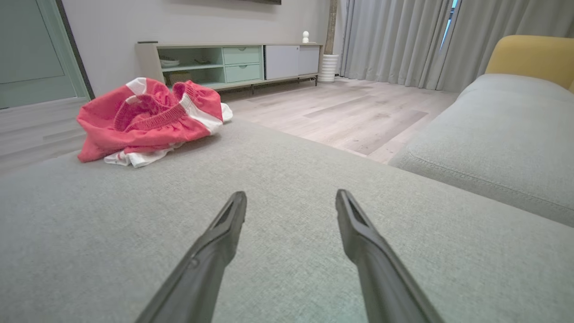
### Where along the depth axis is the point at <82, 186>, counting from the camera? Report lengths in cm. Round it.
About 27 cm

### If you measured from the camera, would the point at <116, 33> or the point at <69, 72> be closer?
The point at <116, 33>

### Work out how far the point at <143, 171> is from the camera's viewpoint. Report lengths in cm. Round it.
About 30 cm

